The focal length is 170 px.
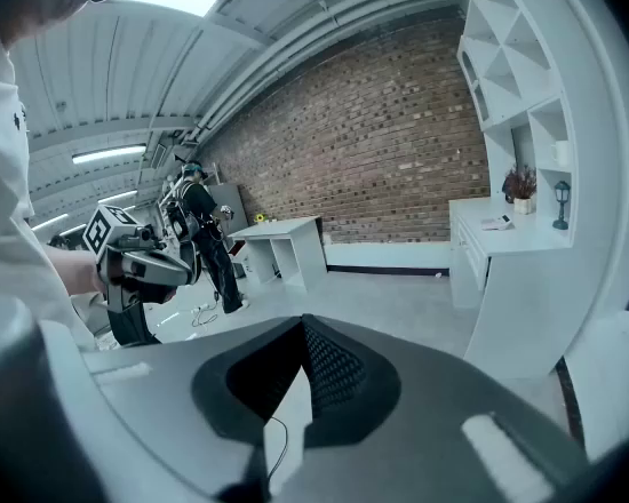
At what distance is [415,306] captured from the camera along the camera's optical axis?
131.2 cm

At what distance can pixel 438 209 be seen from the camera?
136.5 cm

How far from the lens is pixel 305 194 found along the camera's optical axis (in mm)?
2026

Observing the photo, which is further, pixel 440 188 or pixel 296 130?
pixel 296 130

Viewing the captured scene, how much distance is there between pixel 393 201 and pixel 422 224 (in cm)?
35.1

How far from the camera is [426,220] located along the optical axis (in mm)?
1466

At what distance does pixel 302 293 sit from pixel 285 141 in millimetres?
1827

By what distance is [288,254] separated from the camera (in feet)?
6.266

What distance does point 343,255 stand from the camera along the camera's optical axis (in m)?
2.073

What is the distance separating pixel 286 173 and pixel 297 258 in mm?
1122

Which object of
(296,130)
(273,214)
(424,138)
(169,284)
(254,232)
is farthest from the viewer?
(273,214)

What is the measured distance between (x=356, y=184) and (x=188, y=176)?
1.713m

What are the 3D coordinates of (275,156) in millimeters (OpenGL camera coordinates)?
(-506, 1234, -2008)

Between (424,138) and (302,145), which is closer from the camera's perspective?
(424,138)

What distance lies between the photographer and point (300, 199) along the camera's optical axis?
209.3 cm

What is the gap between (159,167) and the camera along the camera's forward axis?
118.71 inches

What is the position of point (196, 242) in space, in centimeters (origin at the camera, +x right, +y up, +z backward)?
(-115.7, 6.7, -148.7)
